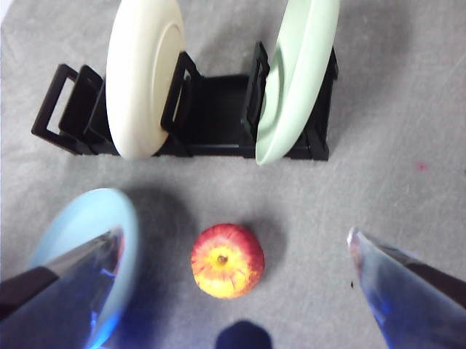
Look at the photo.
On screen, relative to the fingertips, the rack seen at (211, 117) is higher.
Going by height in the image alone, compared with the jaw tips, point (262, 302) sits lower.
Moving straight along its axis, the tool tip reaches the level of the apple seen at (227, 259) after 14 cm.
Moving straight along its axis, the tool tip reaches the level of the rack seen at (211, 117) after 32 cm.
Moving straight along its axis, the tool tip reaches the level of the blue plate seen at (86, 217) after 28 cm.
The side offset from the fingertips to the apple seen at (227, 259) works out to 1 cm to the left.
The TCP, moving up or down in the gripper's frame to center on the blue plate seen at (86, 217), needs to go 15 cm down.
